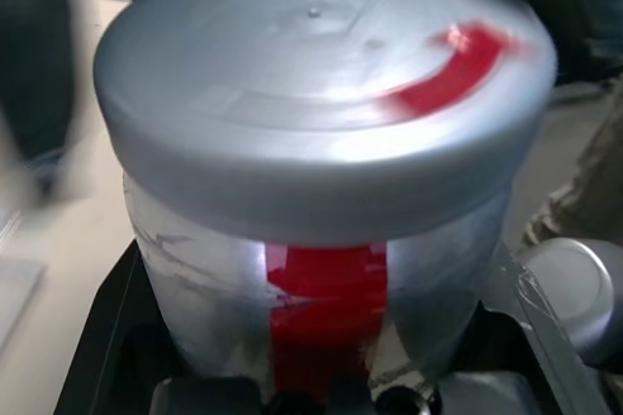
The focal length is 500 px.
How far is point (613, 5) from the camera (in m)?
0.07
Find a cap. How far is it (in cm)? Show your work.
Position in the image: (318, 95)
Endpoints: (98, 96), (547, 96)
Apparent span = 547 - 98 = 449 px
Real span ≈ 5.2 cm
Distance from the camera = focal length × real span / apparent span = 500 × 5.2 / 449 = 5.8 cm
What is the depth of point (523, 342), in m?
0.07
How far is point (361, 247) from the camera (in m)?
0.06
